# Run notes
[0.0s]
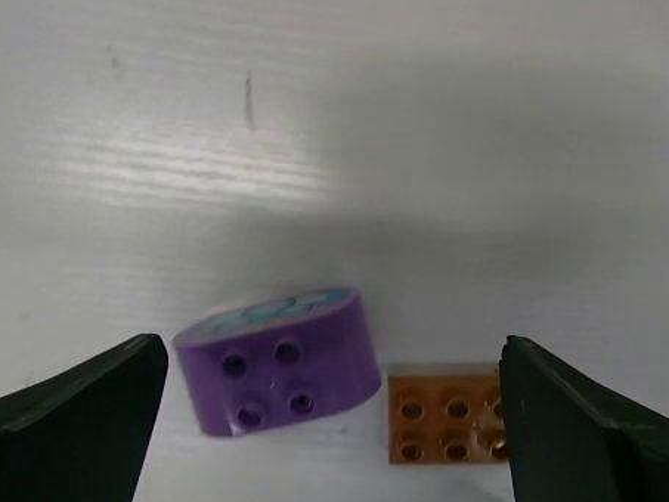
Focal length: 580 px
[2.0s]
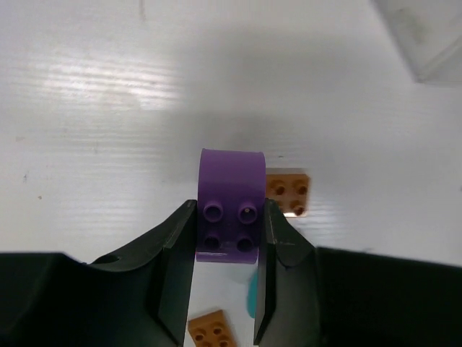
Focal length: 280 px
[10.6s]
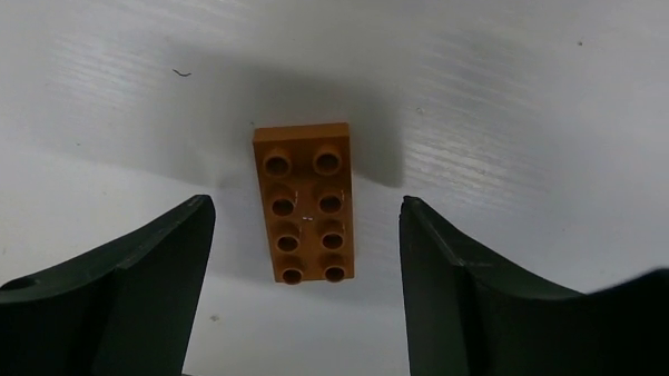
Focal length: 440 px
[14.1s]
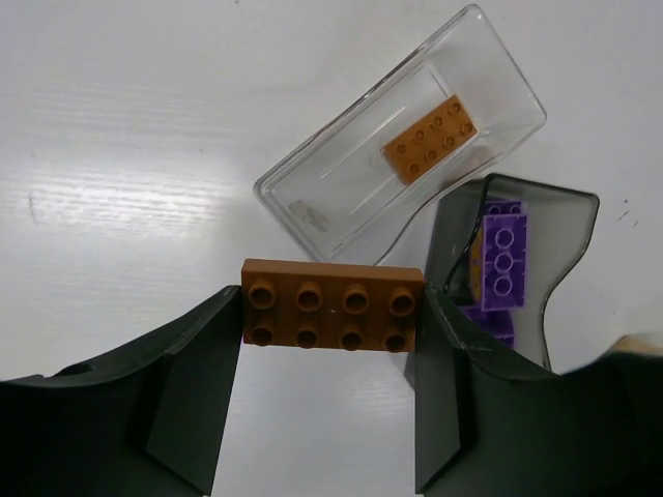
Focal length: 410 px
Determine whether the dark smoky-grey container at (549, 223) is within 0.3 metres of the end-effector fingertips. yes
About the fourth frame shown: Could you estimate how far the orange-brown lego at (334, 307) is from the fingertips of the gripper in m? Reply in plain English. The orange-brown lego at (334, 307) is located 0.013 metres from the end effector's fingertips.
